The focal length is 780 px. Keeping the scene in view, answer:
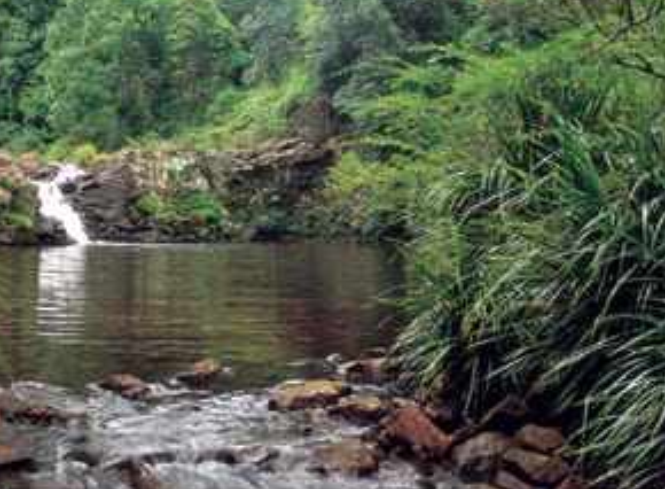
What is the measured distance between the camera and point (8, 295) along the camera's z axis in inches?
521

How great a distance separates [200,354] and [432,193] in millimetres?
3227

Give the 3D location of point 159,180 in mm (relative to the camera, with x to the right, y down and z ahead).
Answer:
(-6860, -2513, 30709)

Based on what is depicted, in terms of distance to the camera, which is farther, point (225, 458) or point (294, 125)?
point (294, 125)

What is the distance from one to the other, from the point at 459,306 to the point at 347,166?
5.75 meters

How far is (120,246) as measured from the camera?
2585 cm

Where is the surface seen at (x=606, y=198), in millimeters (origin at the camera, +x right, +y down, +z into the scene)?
(1827, -301, 5323)

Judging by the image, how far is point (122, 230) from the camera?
2885 cm

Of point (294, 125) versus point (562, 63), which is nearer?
point (562, 63)

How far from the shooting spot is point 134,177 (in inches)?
1203

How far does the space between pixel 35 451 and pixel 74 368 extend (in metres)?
2.68

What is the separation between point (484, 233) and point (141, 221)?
79.0ft

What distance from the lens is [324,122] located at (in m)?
34.5

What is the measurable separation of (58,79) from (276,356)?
39.4m

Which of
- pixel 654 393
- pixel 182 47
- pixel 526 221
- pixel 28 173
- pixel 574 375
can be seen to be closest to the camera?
pixel 654 393

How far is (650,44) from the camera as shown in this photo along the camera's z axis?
564cm

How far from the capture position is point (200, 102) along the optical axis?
42532 mm

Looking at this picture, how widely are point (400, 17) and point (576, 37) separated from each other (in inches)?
1079

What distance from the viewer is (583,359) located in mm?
4966

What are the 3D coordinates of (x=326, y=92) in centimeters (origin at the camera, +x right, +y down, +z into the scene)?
(-29, -651, 3405)

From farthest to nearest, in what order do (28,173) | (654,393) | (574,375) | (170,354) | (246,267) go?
(28,173) → (246,267) → (170,354) → (574,375) → (654,393)

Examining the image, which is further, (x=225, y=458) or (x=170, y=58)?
(x=170, y=58)

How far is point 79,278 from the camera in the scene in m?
16.1
